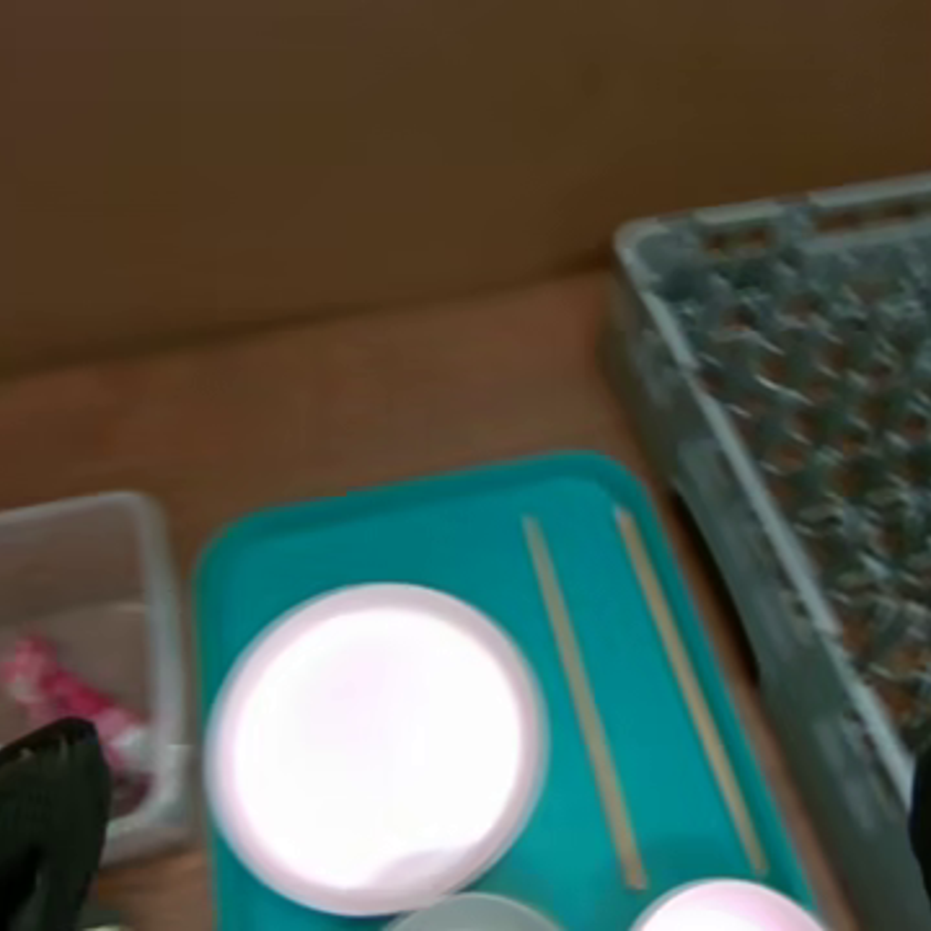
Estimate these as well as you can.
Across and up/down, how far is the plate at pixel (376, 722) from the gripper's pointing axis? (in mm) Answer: Left: 81 millimetres, down: 279 millimetres
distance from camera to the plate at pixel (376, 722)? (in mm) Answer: 493 millimetres
